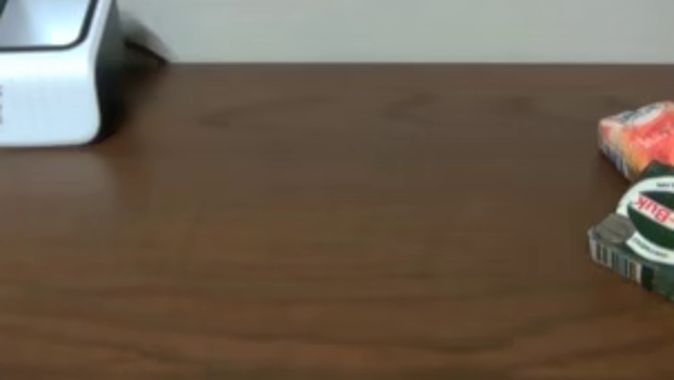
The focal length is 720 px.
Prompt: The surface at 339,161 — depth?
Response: roughly 18.9 in

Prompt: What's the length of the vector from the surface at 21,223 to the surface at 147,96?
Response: roughly 6.9 in

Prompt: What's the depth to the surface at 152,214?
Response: roughly 17.1 in

